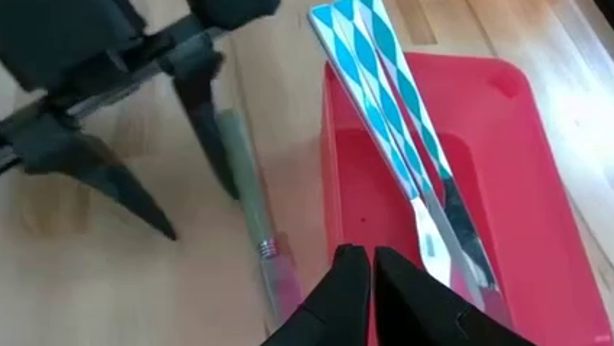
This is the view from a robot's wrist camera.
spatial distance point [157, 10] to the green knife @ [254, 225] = 18.8 centimetres
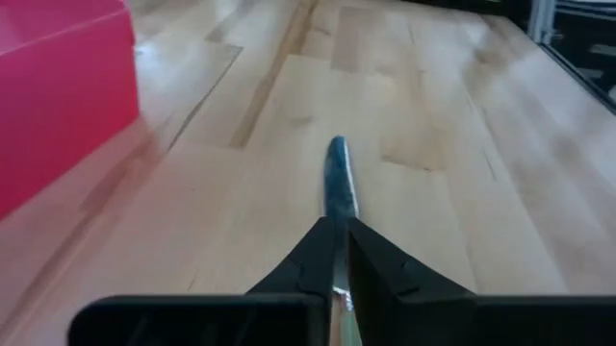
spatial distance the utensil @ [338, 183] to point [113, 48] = 14.3 centimetres
